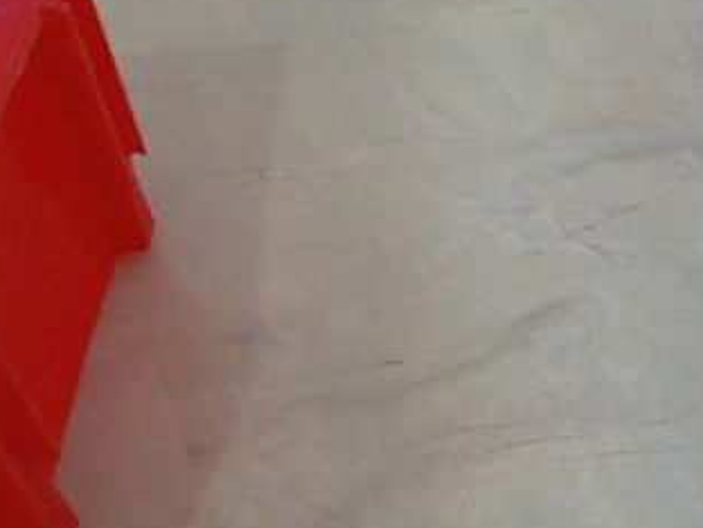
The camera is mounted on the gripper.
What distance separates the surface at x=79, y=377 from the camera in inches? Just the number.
8.2
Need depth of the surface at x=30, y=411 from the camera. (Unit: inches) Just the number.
6.2
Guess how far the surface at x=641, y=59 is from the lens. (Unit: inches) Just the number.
11.0
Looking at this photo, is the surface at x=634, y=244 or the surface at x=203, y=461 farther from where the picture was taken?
surface at x=634, y=244
